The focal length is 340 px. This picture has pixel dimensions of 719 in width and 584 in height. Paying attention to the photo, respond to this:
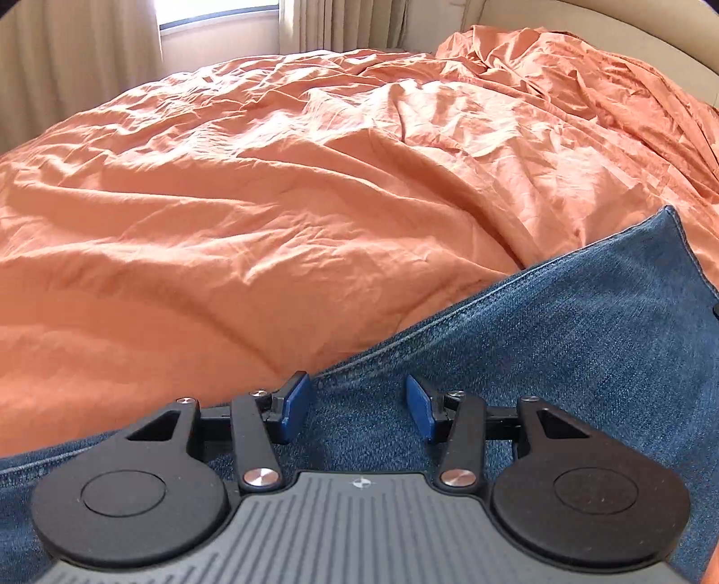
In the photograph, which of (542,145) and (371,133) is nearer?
(371,133)

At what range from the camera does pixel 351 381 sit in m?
0.131

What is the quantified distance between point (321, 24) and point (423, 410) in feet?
5.345

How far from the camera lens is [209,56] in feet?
3.468

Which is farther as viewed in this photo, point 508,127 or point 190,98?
point 190,98

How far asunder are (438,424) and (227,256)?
0.417ft

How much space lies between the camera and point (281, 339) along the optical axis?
143 mm

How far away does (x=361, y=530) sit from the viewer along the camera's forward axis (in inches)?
1.85

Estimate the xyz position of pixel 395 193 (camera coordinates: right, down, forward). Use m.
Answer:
(0.023, -0.072, 0.223)

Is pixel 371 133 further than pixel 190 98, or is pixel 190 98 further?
pixel 190 98

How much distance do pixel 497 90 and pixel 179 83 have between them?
2.106ft

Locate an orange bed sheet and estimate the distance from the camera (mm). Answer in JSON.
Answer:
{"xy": [269, 202], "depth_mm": 207}

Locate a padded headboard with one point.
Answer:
(629, 32)

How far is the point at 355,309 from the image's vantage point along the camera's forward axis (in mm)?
152

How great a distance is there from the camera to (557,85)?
0.491m

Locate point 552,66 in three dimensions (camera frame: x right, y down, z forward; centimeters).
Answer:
(41.3, -50.4, 50.4)

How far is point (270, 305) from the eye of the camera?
0.147m

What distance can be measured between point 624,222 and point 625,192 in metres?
0.064

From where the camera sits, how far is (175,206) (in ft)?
0.610
